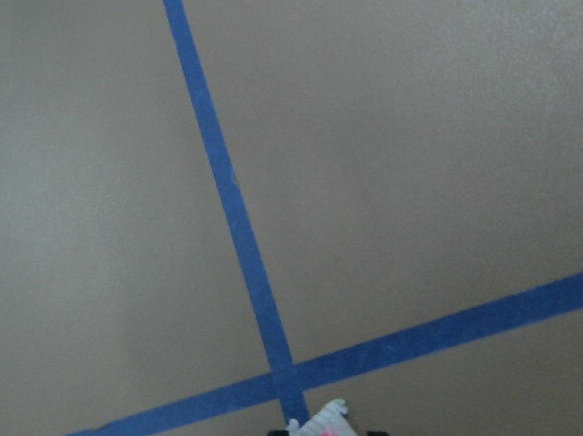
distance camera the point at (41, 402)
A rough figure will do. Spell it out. Two hundred twenty-four millimetres
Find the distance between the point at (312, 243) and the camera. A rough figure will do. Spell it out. One hundred eighty millimetres
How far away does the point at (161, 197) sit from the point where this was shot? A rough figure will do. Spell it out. Two hundred fourteen millimetres
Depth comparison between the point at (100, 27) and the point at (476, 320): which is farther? The point at (100, 27)
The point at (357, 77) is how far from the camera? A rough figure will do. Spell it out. One hundred eighty-four millimetres
